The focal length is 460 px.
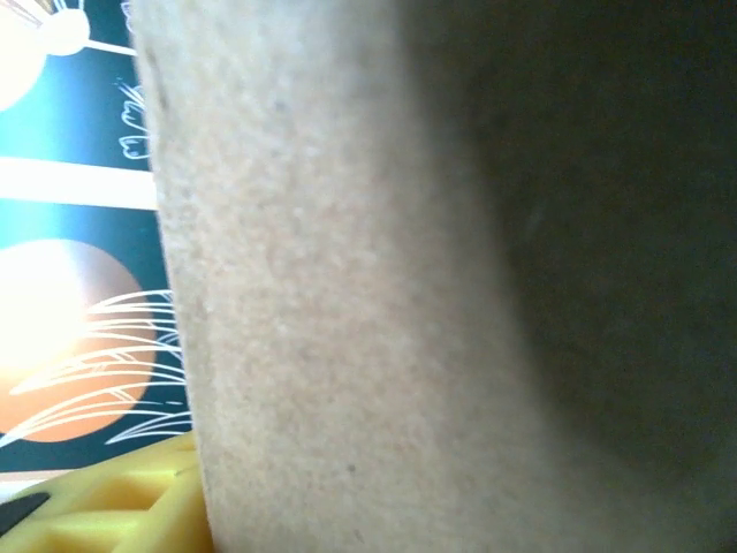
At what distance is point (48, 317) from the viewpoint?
0.503 m

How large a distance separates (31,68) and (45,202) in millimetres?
139

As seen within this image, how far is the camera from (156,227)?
1.716 ft

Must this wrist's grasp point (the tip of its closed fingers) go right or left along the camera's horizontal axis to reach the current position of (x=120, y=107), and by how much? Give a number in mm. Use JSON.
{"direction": "left", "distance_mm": 275}

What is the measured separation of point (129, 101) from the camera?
504 mm

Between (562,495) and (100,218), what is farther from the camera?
(100,218)

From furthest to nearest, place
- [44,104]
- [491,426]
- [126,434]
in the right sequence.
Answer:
1. [126,434]
2. [44,104]
3. [491,426]

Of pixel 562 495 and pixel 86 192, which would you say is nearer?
pixel 562 495

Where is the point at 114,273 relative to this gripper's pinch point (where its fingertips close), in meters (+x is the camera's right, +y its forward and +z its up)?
(-0.289, 0.424, 0.040)

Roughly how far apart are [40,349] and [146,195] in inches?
8.21

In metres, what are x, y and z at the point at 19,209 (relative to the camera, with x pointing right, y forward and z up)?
(-0.373, 0.484, 0.075)

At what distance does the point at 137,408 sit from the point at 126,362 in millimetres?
58

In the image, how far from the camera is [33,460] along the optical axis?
0.513 m

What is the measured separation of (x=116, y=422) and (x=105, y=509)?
0.551m

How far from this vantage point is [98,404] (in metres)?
0.526

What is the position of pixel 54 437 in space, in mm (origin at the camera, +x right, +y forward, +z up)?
(-358, 518, -181)

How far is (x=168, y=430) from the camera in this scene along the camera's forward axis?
54.8cm

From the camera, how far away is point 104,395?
1.730ft

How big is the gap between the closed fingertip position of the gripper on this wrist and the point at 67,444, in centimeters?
57.3

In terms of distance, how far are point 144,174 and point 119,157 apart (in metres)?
0.032

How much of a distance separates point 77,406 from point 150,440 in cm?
9.0

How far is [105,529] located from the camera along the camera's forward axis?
2.32 inches

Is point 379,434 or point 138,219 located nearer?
point 379,434

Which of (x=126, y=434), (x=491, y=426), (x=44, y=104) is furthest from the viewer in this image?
(x=126, y=434)

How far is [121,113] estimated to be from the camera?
503mm

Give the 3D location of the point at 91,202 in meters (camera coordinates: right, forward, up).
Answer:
(-0.306, 0.504, 0.086)

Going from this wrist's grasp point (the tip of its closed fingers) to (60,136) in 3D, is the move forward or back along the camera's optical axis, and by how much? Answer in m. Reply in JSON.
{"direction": "forward", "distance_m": 0.395}
